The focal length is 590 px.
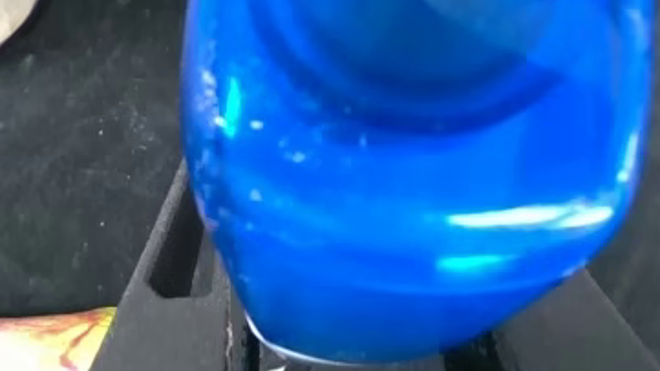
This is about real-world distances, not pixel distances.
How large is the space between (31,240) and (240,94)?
5.91 inches

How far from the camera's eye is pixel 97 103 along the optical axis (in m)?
0.187

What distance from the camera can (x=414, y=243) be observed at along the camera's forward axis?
56 millimetres

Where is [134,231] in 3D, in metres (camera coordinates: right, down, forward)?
(-0.063, 0.015, 0.186)

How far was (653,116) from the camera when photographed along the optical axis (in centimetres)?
24.2

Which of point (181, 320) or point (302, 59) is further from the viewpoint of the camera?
point (181, 320)

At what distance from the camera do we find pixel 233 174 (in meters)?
0.057

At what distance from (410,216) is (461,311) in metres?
0.014

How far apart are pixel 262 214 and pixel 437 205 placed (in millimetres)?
17

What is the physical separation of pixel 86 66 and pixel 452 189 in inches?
6.51

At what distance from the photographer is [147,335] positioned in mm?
76

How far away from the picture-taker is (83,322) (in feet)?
0.529

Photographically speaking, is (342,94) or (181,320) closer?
(342,94)

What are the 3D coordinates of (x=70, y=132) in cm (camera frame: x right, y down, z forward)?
(-8.4, -1.7, 18.4)

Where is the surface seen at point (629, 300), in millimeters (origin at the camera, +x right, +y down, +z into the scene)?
(109, 41, 229)

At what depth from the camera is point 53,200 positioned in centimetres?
18.1

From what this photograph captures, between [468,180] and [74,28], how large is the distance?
0.173 meters

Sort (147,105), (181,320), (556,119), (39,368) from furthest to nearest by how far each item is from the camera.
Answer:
(147,105)
(39,368)
(181,320)
(556,119)

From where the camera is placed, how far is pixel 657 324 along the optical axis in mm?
231

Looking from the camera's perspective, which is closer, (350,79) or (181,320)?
(350,79)

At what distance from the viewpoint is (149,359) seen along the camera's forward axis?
0.073 metres

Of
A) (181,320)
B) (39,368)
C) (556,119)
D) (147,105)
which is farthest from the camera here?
(147,105)

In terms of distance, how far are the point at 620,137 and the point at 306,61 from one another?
0.030m
